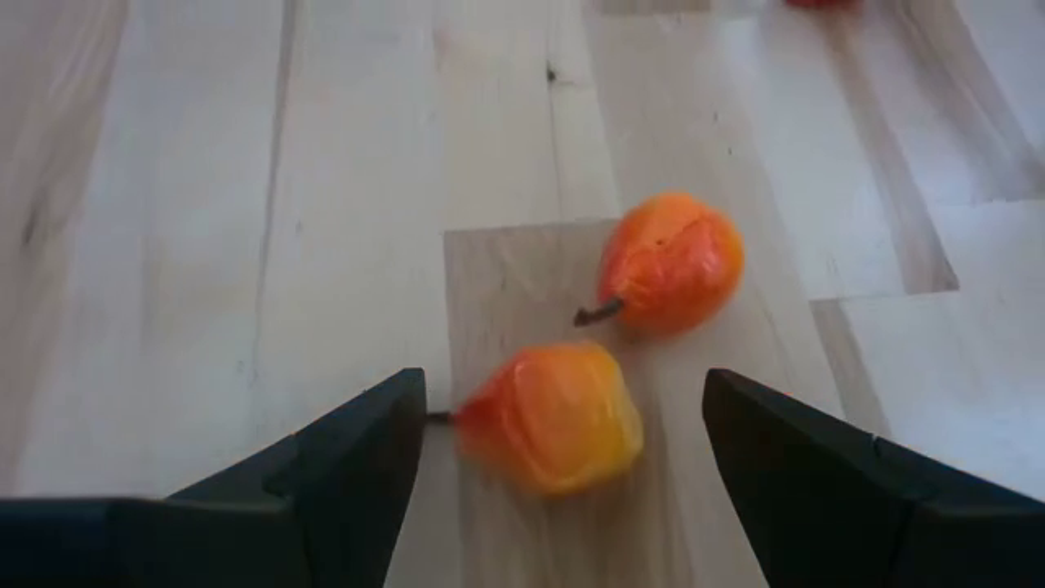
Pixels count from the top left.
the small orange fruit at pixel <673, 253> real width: 0.028 metres
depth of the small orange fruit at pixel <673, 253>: 0.106 metres
